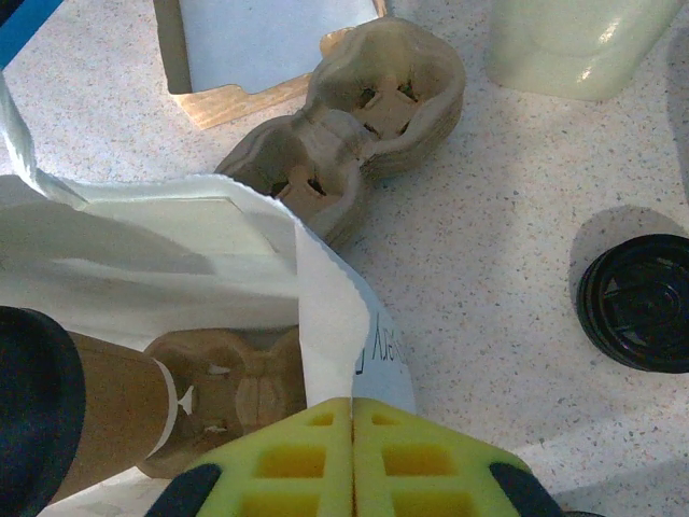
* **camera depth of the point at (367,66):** 0.337 m
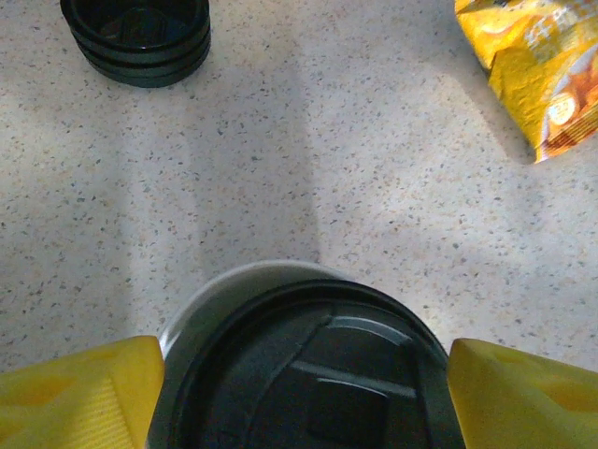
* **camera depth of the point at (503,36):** 0.256 m
